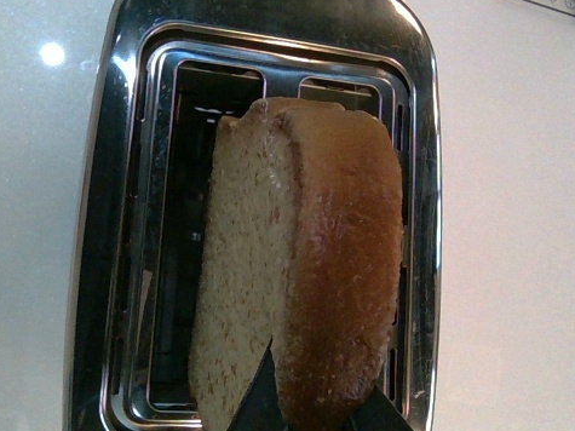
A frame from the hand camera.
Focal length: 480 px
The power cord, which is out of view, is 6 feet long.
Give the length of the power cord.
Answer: 6 feet
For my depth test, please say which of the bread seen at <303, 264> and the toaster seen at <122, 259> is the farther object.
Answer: The toaster.
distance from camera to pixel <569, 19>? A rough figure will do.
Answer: Approx. 52 cm.
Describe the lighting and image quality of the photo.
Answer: The photo is dim and a bit grainy, with bright reflections on the shiny surfaces.
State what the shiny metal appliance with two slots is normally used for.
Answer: It is normally used for toasting slices of bread.
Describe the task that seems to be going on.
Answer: A gripper seems to be putting bread into a toaster or taking it out.
